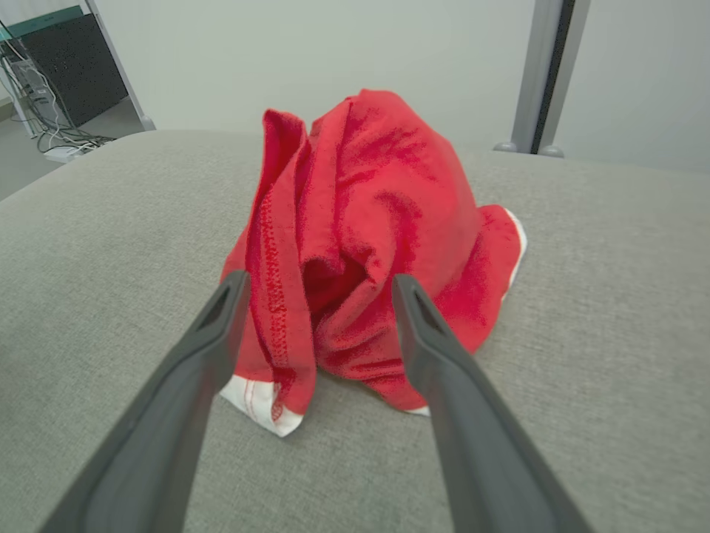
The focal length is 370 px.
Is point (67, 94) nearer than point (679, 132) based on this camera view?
No

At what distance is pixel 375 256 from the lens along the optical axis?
14.5cm

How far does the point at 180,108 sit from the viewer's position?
93.5cm

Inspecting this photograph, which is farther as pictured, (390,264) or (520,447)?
(390,264)

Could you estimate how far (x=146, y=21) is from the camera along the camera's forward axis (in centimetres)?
80.5

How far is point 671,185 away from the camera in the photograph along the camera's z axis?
0.314 m

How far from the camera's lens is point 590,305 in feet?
0.703

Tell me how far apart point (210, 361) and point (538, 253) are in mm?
235

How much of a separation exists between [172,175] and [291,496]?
370mm

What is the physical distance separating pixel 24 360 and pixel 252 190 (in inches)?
8.92

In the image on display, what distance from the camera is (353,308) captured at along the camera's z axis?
0.503ft

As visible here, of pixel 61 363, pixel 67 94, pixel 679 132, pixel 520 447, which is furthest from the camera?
pixel 67 94

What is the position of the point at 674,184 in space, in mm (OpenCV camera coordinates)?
(269, -69, 315)

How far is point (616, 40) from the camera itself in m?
0.497

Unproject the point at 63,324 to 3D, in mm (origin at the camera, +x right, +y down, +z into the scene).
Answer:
(-212, 42, 242)

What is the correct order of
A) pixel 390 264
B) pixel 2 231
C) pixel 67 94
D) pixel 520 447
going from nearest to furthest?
pixel 520 447
pixel 390 264
pixel 2 231
pixel 67 94

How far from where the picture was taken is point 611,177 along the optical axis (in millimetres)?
331

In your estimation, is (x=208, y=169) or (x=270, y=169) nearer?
(x=270, y=169)

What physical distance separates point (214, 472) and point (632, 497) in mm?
178

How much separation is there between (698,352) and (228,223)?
319 millimetres

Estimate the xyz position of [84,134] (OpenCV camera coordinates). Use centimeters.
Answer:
(-115.9, -56.9, 142.8)

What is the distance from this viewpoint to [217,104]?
0.867 m

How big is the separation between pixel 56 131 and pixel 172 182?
168.1 centimetres
